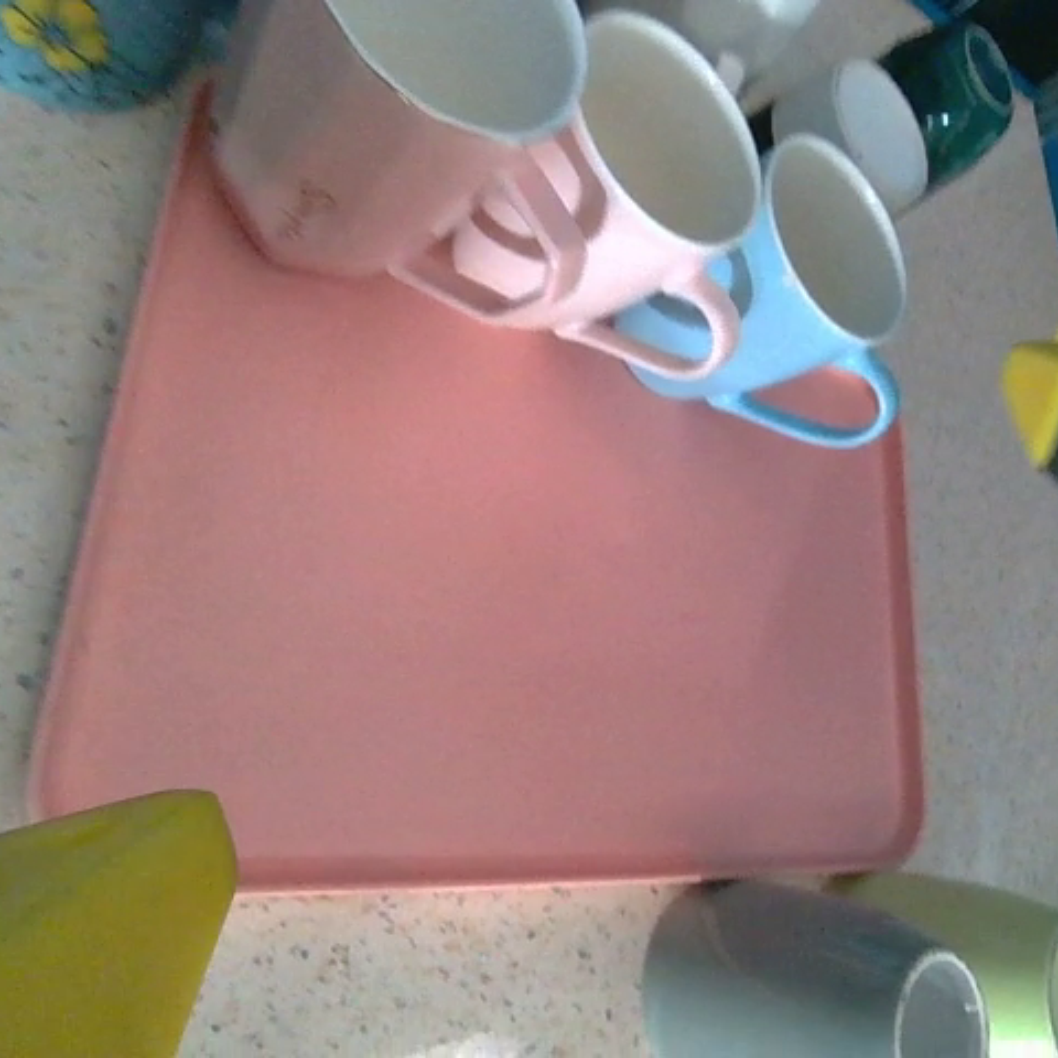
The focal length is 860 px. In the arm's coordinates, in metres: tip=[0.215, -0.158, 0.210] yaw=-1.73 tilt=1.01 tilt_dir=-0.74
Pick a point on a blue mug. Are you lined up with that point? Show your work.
Blue mug: at (829, 245)
Spot straight below the gripper: (188, 816)
Error right in the image ≈ 0.181 m
Error up in the image ≈ 0.222 m
Image right, in the arm's axes = (cos(yaw), sin(yaw)) = (cos(-1.73), sin(-1.73)) = (-0.159, -0.987)
Image up, in the arm's axes = (-sin(yaw), cos(yaw)) = (0.987, -0.159)
Move = error right × image right + error up × image up = 0.181 × (-0.159, -0.987) + 0.222 × (0.987, -0.159) = (0.190, -0.214) m
New position = tip + move = (0.215, -0.158) + (0.190, -0.214) = (0.405, -0.372) m
Length of the move = √(0.190² + (-0.214)²) = 0.286 m
Lined up (within 0.02 m)? 0.286 ≥ 0.02, so no
